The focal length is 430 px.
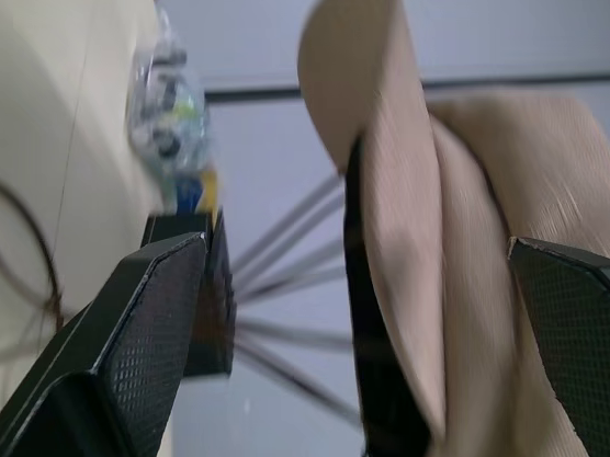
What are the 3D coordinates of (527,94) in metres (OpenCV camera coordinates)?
(0.078, -0.047, 0.153)

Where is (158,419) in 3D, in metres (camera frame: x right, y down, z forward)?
(-0.025, 0.033, 0.074)

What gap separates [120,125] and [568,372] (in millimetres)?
443

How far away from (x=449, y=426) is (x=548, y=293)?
0.044 meters

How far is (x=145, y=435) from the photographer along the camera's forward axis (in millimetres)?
69

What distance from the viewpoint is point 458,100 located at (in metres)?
0.164

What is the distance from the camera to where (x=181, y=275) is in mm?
85

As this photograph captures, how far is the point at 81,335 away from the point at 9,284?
0.649 feet

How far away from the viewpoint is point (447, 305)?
123 mm

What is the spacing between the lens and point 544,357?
92 mm

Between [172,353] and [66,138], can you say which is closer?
[172,353]

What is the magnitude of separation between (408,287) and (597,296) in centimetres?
4.1

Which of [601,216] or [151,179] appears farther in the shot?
[151,179]

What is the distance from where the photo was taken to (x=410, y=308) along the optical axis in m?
0.106

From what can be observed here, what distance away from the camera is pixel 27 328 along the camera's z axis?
229mm

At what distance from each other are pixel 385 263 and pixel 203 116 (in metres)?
0.470

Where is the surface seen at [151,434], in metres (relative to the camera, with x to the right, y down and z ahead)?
(-0.026, 0.034, 0.071)

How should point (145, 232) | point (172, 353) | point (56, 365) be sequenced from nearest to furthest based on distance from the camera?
point (56, 365)
point (172, 353)
point (145, 232)

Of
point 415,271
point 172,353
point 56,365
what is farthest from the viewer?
point 415,271

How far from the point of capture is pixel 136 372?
65mm

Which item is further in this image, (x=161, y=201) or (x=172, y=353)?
(x=161, y=201)

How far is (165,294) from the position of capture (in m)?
0.076

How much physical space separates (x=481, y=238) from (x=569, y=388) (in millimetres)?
54
